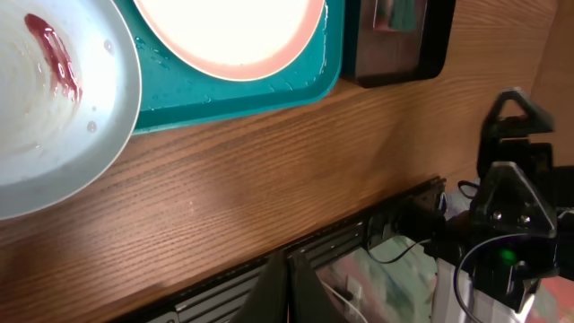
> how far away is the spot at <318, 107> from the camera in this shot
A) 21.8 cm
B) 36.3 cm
B
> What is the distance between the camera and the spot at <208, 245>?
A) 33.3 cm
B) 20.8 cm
A
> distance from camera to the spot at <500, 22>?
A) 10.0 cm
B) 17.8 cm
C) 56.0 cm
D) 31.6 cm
C
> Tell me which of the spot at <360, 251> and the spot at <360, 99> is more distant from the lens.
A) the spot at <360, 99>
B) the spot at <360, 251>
B
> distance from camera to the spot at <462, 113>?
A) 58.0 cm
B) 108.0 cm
A
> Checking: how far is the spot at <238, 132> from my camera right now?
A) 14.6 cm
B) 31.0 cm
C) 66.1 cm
B
